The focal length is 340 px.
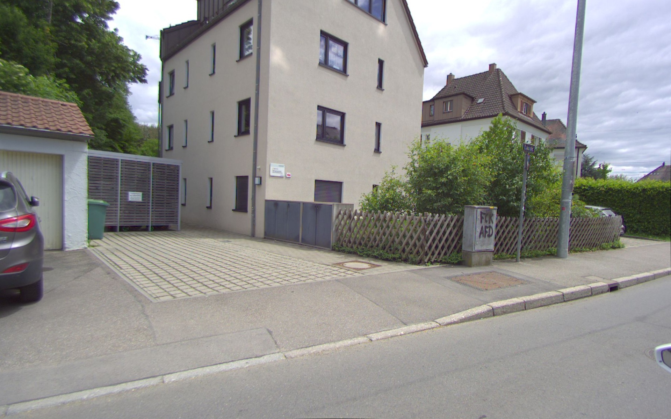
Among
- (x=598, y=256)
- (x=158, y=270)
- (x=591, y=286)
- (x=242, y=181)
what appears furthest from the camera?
(x=242, y=181)

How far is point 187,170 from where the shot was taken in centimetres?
1655

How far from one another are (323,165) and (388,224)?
614 cm

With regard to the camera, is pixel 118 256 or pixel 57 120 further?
pixel 57 120

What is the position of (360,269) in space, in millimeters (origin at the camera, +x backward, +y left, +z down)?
(-6762, -445, 1083)

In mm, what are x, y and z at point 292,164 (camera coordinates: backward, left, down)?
(-12625, 1663, -1668)

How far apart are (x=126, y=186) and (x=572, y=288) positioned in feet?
44.9

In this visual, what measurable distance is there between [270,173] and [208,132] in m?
4.96

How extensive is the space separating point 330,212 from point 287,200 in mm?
1992

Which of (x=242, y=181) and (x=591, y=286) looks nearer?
(x=591, y=286)

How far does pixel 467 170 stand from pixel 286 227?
18.1 ft

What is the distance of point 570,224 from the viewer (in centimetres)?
1091

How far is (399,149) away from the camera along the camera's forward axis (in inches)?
677

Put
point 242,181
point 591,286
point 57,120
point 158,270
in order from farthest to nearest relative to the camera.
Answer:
point 242,181 > point 57,120 > point 591,286 > point 158,270

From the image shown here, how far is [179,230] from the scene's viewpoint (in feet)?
40.6

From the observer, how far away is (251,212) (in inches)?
482

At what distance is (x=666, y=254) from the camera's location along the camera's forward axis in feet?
37.2

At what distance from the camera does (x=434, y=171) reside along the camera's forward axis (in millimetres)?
8314

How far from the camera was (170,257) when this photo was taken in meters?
7.43

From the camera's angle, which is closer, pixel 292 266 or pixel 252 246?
pixel 292 266

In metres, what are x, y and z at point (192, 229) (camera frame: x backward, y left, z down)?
(-12.85, 5.43, 0.62)

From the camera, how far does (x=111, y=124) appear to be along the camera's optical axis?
29.7 meters

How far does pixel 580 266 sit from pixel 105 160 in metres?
13.9
